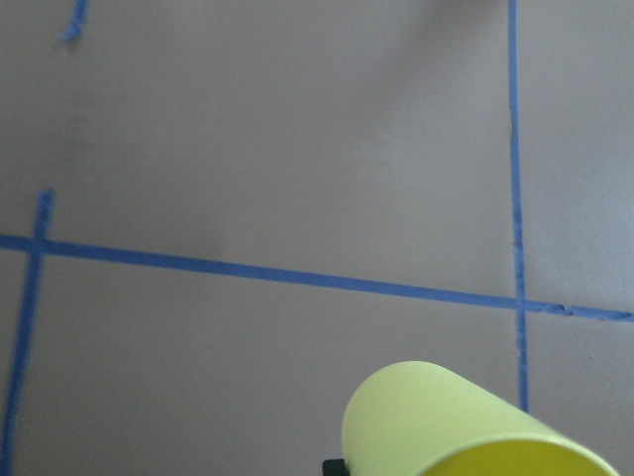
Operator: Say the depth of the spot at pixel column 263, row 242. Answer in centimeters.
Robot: 36.7 centimeters.
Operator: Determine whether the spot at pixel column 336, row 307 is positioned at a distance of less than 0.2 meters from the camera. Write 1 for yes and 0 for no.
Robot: 0
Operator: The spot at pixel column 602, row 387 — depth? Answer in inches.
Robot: The camera is 17.2 inches from the spot at pixel column 602, row 387.
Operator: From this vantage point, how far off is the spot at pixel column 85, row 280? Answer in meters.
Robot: The spot at pixel column 85, row 280 sits about 0.326 meters away.
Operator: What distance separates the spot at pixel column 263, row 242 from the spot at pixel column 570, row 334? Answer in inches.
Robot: Best guess: 12.0 inches.
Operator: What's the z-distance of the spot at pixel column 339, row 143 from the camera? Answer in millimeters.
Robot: I'd say 401 millimeters.
